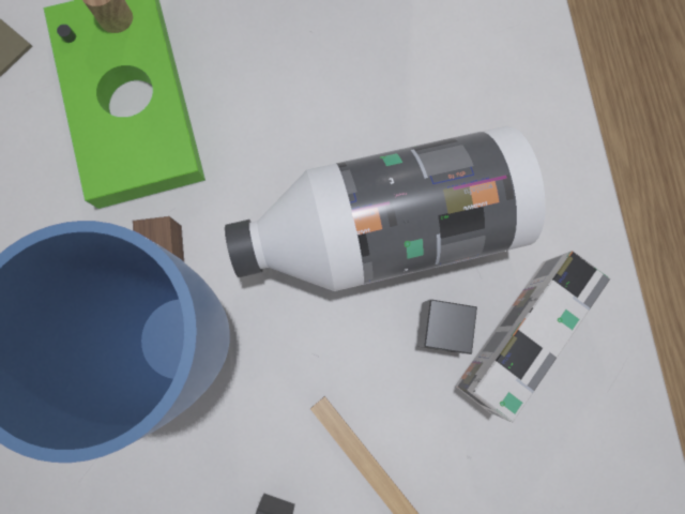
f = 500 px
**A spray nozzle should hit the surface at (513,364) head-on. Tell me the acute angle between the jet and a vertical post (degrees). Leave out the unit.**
0

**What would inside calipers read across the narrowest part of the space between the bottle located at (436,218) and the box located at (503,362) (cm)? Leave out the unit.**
2

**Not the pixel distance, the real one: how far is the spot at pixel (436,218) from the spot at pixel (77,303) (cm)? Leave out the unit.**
17

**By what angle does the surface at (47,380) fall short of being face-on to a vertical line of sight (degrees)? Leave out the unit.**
86

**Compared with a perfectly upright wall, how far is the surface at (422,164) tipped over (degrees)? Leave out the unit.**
63

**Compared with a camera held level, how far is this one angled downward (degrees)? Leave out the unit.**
80

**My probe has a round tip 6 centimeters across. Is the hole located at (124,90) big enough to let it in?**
nope

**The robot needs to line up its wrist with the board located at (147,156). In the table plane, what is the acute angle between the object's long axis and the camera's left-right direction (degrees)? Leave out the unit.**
74

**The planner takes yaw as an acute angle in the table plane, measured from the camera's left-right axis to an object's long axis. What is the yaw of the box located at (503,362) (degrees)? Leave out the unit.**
52

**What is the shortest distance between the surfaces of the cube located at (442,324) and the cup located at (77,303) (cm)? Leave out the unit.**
10

